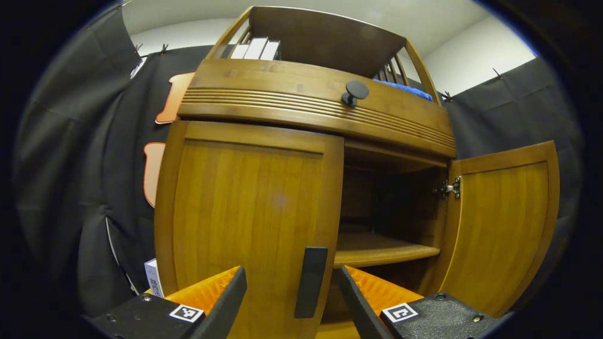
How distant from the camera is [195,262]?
0.209 metres

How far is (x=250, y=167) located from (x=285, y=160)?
48 millimetres

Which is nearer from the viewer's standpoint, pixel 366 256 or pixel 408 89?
pixel 366 256

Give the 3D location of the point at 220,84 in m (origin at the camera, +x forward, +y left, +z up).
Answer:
(0.259, 0.129, 0.159)

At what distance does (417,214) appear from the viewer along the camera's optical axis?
383 mm

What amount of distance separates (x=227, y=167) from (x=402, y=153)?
0.282m

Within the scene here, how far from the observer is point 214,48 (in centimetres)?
30.0

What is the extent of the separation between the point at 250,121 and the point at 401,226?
0.453 meters

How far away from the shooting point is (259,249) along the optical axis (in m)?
0.231

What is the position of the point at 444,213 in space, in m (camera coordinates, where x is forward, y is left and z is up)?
(0.300, -0.297, -0.099)

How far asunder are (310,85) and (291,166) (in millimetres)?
157

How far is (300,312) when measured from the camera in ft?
0.651

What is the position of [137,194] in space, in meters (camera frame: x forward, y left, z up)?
(0.573, 0.691, -0.109)

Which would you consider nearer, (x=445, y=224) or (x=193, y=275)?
(x=193, y=275)

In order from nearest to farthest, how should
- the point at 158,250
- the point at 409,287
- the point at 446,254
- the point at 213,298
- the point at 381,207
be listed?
the point at 213,298, the point at 158,250, the point at 446,254, the point at 409,287, the point at 381,207

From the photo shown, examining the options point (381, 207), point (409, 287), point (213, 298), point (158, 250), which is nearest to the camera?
point (213, 298)

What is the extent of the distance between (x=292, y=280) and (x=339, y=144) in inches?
9.24

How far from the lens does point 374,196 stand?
592mm

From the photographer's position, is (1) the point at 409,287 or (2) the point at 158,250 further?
(1) the point at 409,287

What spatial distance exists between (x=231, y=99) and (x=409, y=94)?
13.10 inches

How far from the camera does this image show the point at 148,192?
0.562m

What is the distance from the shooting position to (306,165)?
0.851 feet

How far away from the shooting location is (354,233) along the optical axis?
512 mm
